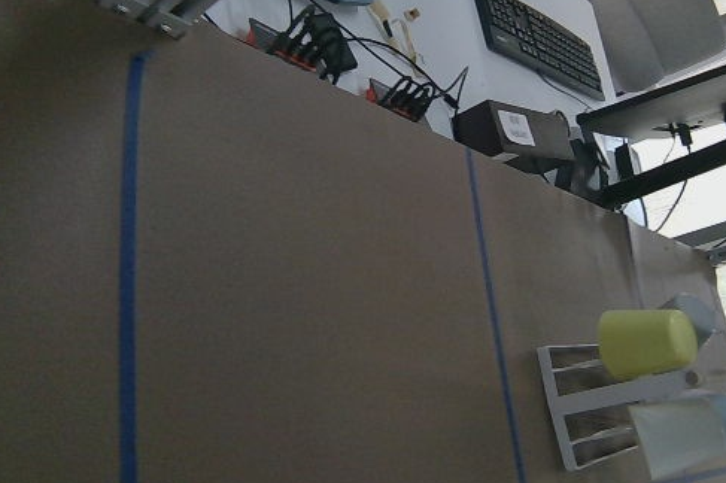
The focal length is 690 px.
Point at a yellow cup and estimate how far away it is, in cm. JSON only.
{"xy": [640, 342], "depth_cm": 73.3}
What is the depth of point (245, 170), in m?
0.541
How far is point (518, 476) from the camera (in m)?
0.682
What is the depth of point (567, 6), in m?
1.584
